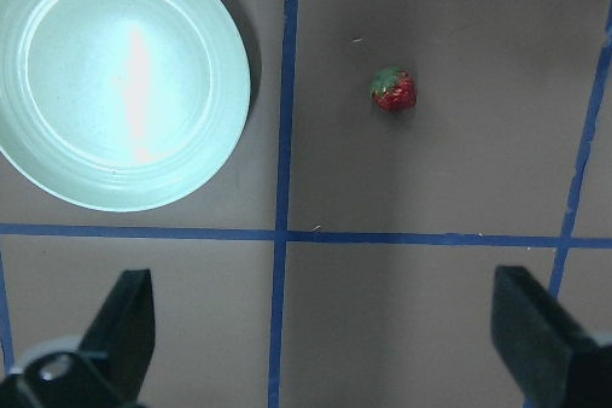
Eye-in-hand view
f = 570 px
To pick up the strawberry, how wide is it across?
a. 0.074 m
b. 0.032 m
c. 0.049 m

b. 0.032 m

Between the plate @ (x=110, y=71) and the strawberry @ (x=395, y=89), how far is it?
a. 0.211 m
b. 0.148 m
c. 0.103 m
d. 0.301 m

a. 0.211 m

